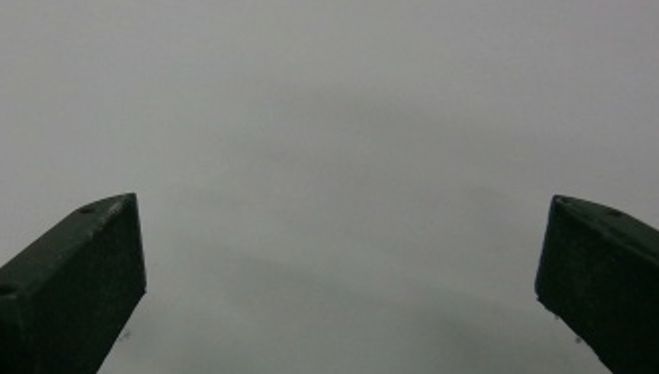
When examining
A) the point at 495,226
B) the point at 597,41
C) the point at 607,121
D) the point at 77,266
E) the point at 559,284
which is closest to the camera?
the point at 77,266

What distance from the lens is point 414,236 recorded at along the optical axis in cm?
13.1

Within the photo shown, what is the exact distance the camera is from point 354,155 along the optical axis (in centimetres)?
14.6

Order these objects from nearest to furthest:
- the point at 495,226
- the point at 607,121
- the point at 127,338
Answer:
the point at 127,338
the point at 495,226
the point at 607,121

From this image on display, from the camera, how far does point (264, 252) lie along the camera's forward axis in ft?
0.413

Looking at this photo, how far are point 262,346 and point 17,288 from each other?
2.65 inches

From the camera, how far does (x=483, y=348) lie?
4.54 inches

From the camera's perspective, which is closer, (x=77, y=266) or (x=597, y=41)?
(x=77, y=266)

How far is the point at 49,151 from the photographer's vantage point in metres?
0.140

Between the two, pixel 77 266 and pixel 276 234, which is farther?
pixel 276 234

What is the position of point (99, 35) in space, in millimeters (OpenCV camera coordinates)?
(-94, -62, 171)

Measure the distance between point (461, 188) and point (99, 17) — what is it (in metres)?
0.161

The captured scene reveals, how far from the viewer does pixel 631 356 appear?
0.244 feet

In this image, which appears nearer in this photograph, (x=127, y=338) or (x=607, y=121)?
(x=127, y=338)

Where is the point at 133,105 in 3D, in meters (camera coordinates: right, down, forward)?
(-0.071, -0.029, 0.152)

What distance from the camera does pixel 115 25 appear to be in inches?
6.89

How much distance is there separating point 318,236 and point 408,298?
3.1 cm

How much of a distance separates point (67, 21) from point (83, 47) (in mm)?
20

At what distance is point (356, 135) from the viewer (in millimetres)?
150

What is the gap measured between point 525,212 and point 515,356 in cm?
4.4

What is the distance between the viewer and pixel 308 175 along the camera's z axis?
0.461 ft

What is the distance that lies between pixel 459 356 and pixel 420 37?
0.404 feet

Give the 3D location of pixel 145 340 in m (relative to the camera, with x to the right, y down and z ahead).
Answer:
(-0.048, 0.040, 0.111)
